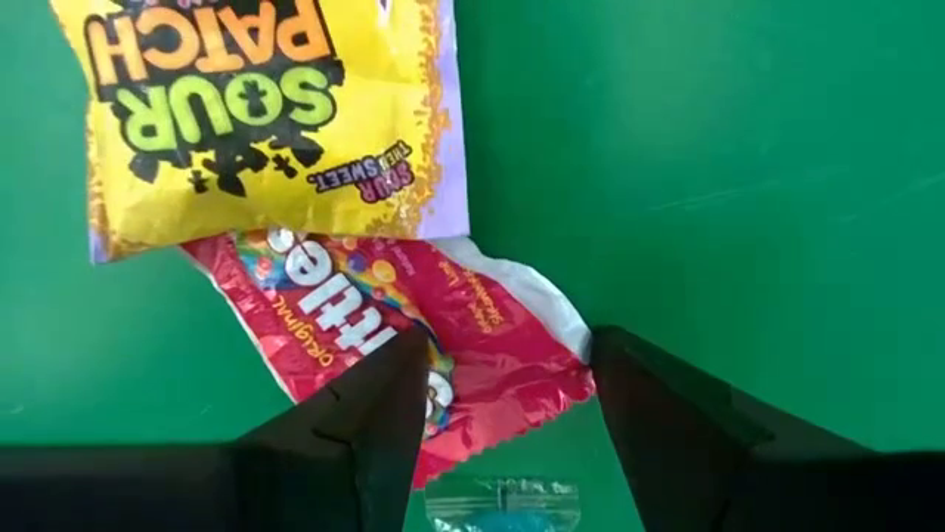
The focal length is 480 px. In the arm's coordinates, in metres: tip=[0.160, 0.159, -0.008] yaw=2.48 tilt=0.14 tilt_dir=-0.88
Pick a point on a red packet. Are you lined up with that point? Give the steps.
Red packet: pixel (386, 316)
Where the gripper would land: (518, 345)
Gap right in the image ~ -0.027 m
Gap up in the image ~ 0.011 m
Image right, in the arm's axes = (cos(yaw), sin(yaw)) = (cos(2.48), sin(2.48)) = (-0.789, 0.614)
Image up, in the arm's axes = (-sin(yaw), cos(yaw)) = (-0.614, -0.789)
Move = gap right * image right + gap up * image up = -0.027 * (-0.789, 0.614) + 0.011 * (-0.614, -0.789) = (0.015, -0.025) m
Goal = tip + move = (0.160, 0.159) + (0.015, -0.025) = (0.175, 0.134) m
Length of the move = sqrt(0.015**2 + (-0.025)**2) = 0.029 m
Lined up (within 0.02 m)? 0.029 >= 0.02, so no
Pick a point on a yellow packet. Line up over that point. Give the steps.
Yellow packet: pixel (267, 104)
Where the gripper would land: (518, 345)
Gap right in the image ~ -0.042 m
Gap up in the image ~ 0.052 m
Image right, in the arm's axes = (cos(yaw), sin(yaw)) = (cos(2.48), sin(2.48)) = (-0.789, 0.614)
Image up, in the arm's axes = (-sin(yaw), cos(yaw)) = (-0.614, -0.789)
Move = gap right * image right + gap up * image up = -0.042 * (-0.789, 0.614) + 0.052 * (-0.614, -0.789) = (0.001, -0.067) m
Goal = tip + move = (0.160, 0.159) + (0.001, -0.067) = (0.161, 0.092) m
Length of the move = sqrt(0.001**2 + (-0.067)**2) = 0.067 m
Lined up to begin with (within 0.02 m)? 0.067 >= 0.02, so no
